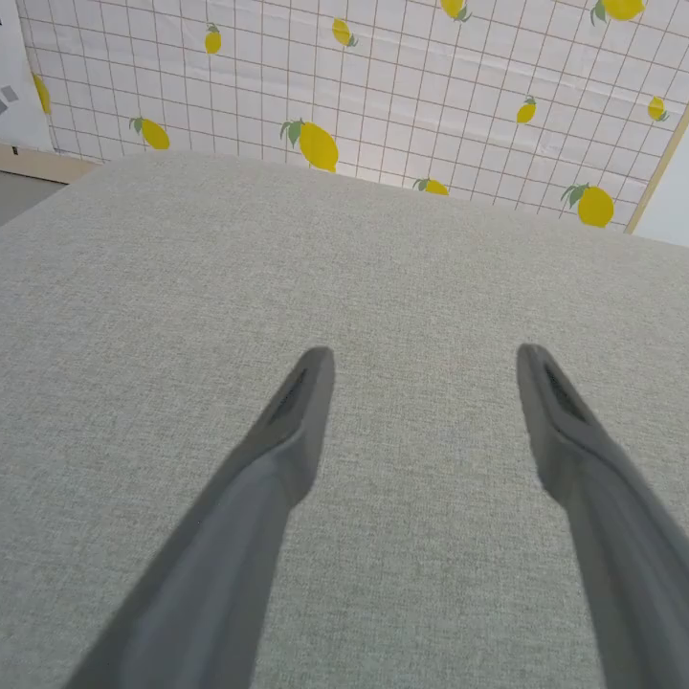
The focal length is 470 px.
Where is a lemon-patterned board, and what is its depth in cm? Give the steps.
Location: (402, 94)
Endpoints: (47, 115), (687, 115)
Span in the image = 687 - 47 = 640 px
Real span ~ 125.8 cm
Depth = focal length * real span / span in the image = 470 * 125.8 / 640 = 92.4 cm
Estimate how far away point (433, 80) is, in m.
0.848
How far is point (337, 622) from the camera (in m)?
0.170
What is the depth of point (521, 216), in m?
0.466
